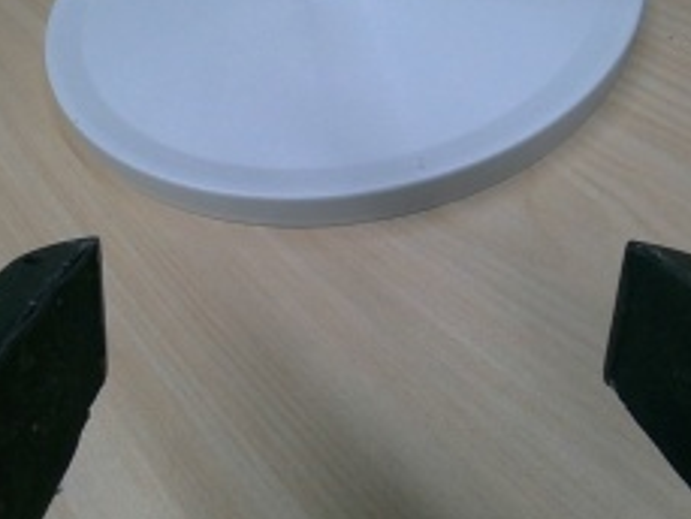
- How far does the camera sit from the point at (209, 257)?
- The depth is 7.1 in.
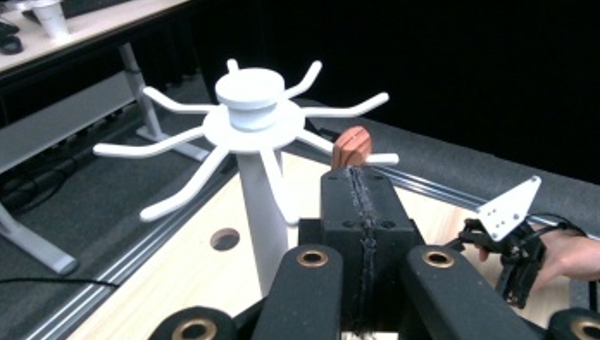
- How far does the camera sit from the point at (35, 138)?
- The depth is 61.7 in.
